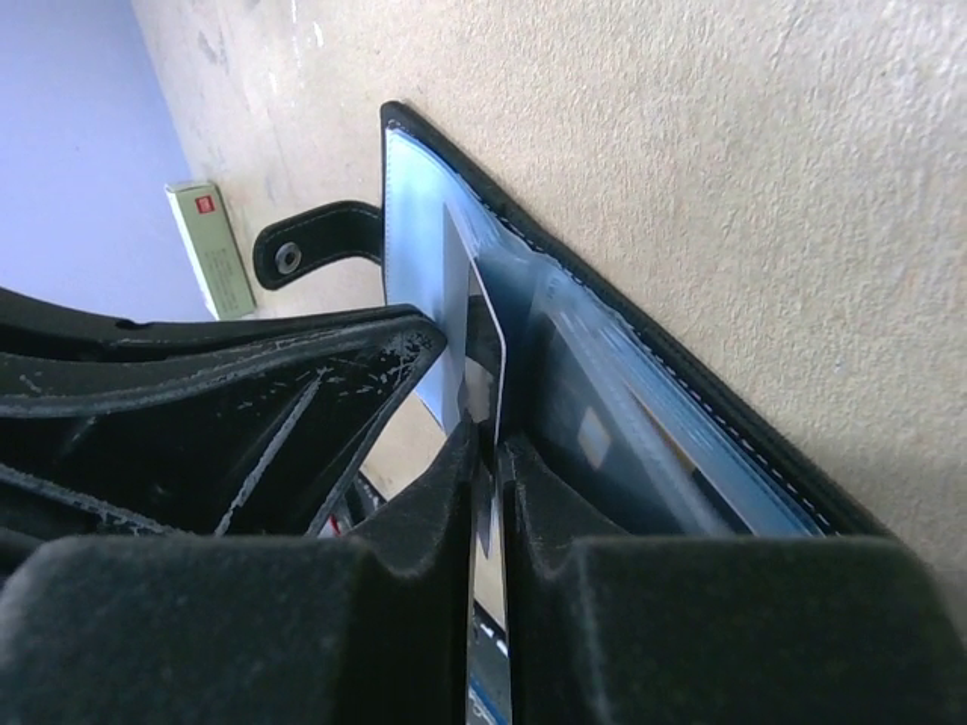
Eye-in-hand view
The box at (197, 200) is located 426 mm from the end effector's fingertips.
